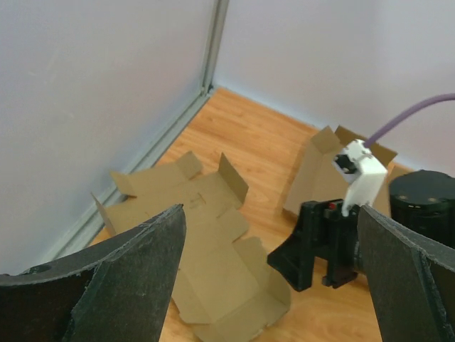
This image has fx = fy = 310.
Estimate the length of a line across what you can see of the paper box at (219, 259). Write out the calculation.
Actual size ≈ 36.3 cm
Edges: (148, 169), (270, 324)
Size in the image = √((270 − 148)² + (324 − 169)²) = 197 px
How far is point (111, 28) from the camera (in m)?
0.420
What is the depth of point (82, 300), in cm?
6.8
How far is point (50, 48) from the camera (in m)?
0.336
